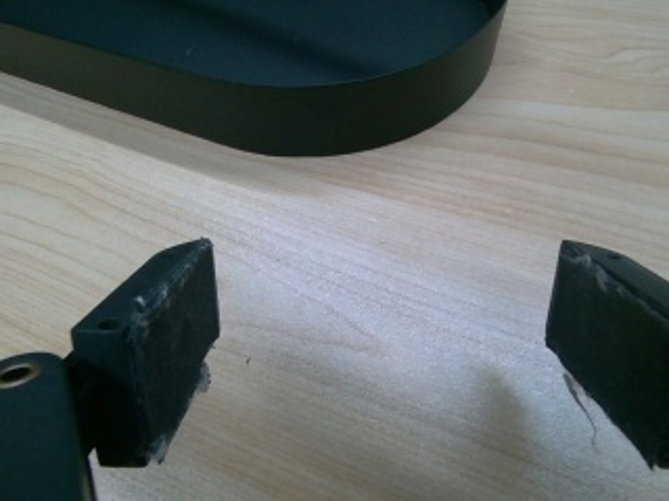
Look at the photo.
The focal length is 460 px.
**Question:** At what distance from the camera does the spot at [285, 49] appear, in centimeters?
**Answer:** 18.8 cm.

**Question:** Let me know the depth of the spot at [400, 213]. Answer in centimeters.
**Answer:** 14.3 cm.

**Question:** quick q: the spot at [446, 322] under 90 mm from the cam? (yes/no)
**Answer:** No.

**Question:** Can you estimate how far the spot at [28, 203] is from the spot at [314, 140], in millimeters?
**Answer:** 99 mm.

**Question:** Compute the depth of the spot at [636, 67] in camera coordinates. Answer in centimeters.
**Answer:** 17.7 cm.

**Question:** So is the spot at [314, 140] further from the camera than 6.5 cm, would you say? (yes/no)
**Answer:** Yes.

